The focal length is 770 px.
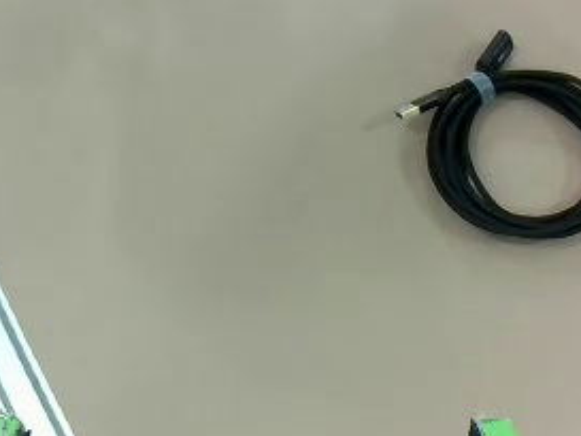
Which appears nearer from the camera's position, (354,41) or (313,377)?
(313,377)

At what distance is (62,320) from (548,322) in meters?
0.296

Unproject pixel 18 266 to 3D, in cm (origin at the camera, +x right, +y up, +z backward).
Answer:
(-17.4, -3.1, -47.3)

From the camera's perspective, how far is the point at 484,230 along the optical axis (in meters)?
0.462

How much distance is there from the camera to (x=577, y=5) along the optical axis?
515 mm

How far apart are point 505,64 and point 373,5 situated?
100mm

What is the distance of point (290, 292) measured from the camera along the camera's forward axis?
458 mm

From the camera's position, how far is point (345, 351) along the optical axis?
0.444m

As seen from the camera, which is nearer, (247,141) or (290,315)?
(290,315)

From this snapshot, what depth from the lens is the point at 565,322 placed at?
44.2 cm

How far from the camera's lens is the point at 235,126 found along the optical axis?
0.496 m

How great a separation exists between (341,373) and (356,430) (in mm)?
35

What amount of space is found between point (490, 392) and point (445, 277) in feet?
0.241

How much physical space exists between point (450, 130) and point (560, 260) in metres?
0.105

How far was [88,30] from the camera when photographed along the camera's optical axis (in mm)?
530

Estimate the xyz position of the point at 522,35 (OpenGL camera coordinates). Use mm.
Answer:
(162, 126, -509)

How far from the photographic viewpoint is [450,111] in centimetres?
47.1

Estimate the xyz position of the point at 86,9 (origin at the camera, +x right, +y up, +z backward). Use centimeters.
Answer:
(-14.7, 15.4, -53.6)

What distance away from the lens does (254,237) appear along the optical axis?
0.471 metres

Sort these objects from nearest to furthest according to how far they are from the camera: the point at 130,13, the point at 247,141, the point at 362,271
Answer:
the point at 362,271 < the point at 247,141 < the point at 130,13

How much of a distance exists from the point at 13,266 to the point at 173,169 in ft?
0.399

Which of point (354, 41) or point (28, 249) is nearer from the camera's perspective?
point (28, 249)

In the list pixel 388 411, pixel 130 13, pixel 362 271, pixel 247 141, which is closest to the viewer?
pixel 388 411
